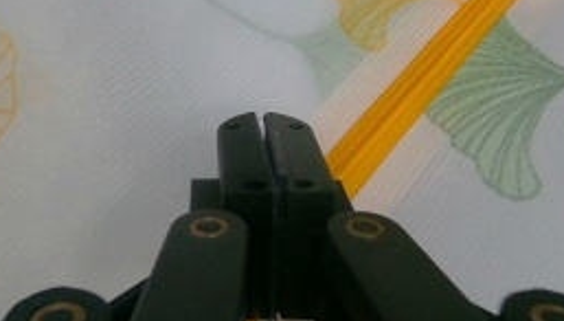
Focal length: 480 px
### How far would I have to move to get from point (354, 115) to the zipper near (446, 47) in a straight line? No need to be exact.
30 mm

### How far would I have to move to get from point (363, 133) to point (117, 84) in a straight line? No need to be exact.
61 mm

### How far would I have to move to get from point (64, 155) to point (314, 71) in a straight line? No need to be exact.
64 mm

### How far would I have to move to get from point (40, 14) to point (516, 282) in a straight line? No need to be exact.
130 mm

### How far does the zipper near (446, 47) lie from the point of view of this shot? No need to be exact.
125 mm

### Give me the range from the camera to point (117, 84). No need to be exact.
114 mm

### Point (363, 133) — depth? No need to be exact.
117 mm

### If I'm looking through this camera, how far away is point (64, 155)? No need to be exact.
111 mm

